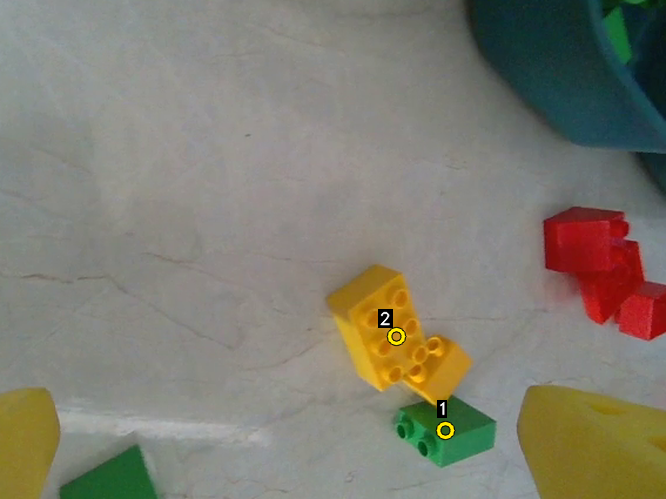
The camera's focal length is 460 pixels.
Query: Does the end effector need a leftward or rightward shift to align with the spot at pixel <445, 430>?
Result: Confirmed: right.
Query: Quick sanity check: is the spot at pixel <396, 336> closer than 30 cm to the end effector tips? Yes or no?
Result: yes
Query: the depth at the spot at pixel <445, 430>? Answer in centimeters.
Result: It's roughly 22.6 cm from the lens.
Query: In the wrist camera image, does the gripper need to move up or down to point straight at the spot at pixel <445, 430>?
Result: Go down to aim at the spot at pixel <445, 430>.
